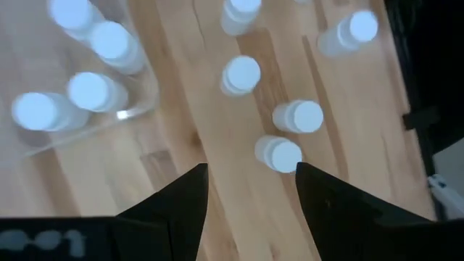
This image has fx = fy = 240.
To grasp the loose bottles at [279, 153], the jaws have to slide right.
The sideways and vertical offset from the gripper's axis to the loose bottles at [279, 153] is 4cm to the right and 5cm down.
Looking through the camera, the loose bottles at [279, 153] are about 26cm away.
